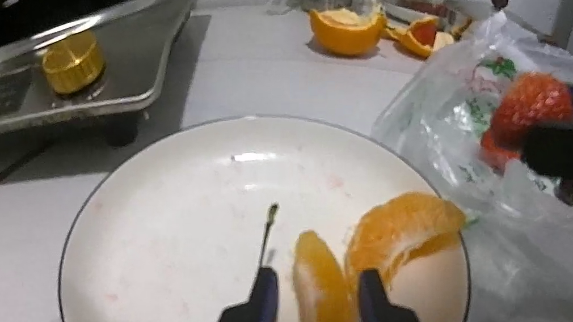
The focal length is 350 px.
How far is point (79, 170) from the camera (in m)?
0.21
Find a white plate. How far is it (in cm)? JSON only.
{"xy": [164, 242], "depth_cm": 16.8}
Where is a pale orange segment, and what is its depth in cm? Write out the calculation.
Pixel: (413, 224)
Edges: (376, 207), (410, 257)
Size in pixels = sqrt((410 - 376)**2 + (257 - 207)**2) = 60 px
Actual size ~ 2.8 cm
Depth = focal length * actual size / size in pixels = 350 * 2.8 / 60 = 16.3 cm
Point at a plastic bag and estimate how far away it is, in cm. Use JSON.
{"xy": [567, 286], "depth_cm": 16.9}
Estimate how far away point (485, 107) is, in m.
0.31
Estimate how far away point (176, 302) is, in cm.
14.5
